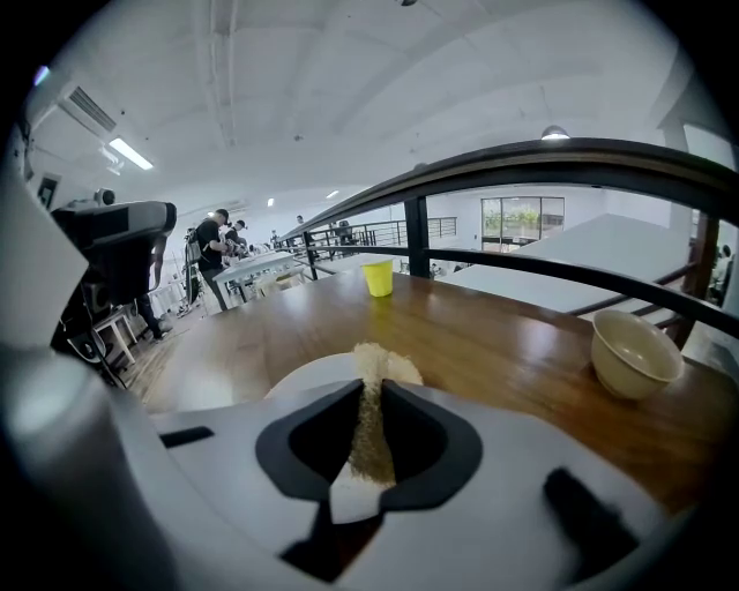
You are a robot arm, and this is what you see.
> How far off is the point at (359, 296) from whoever took this picture? [metres]
0.390
> distance from camera to the point at (461, 358)? [metres]
0.174
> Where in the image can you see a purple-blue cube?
No purple-blue cube in this image.
> Give me the range from the camera to the plate. [metres]
0.166
